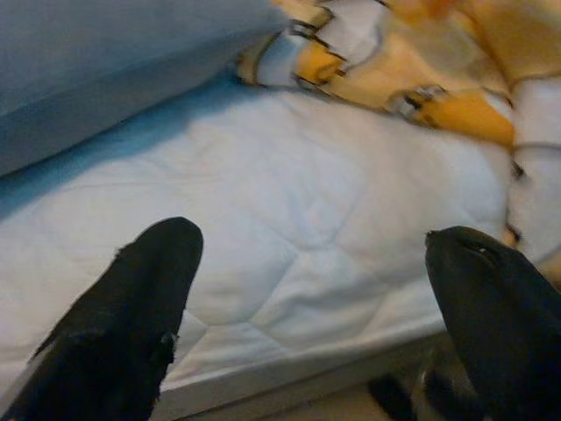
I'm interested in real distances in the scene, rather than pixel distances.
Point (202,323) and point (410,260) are 21 cm apart.
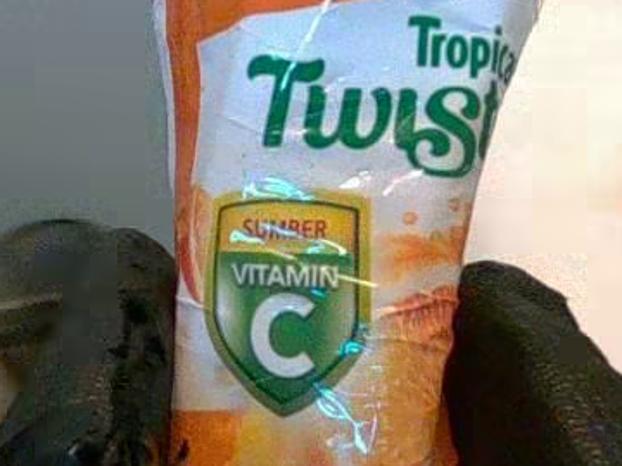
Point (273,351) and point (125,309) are 2 cm apart.
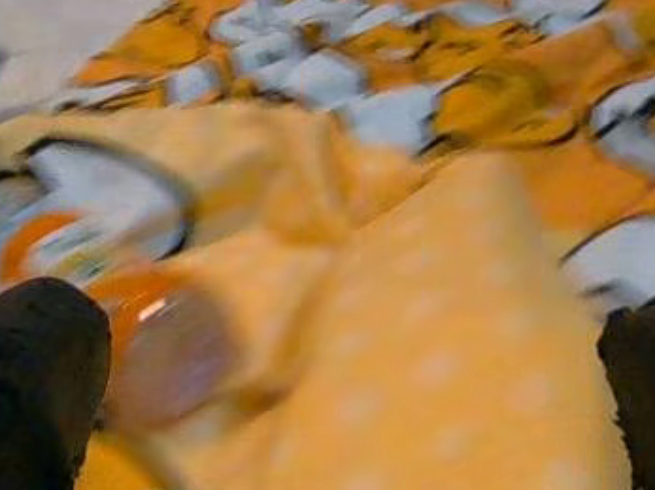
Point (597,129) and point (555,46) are 12 cm apart.
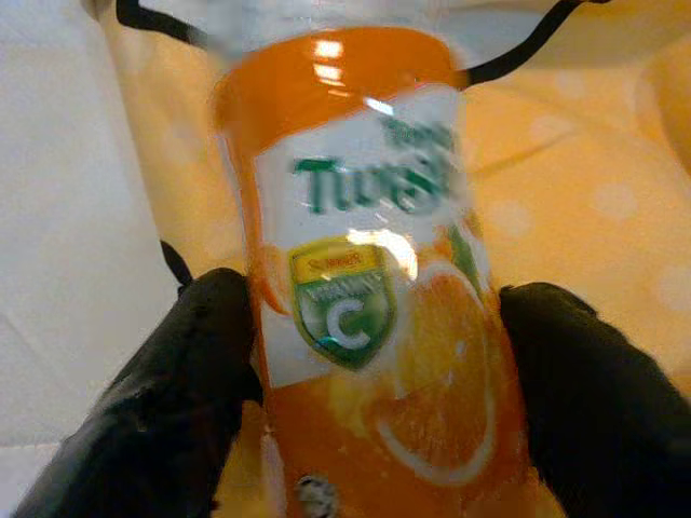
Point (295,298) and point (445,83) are 5 cm apart.
